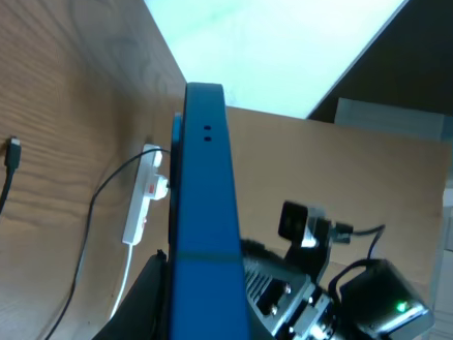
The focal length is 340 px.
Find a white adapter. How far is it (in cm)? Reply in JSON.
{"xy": [151, 184], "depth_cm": 65.3}
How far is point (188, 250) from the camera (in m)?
0.068
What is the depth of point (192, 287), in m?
0.062
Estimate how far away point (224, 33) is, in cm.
59.4
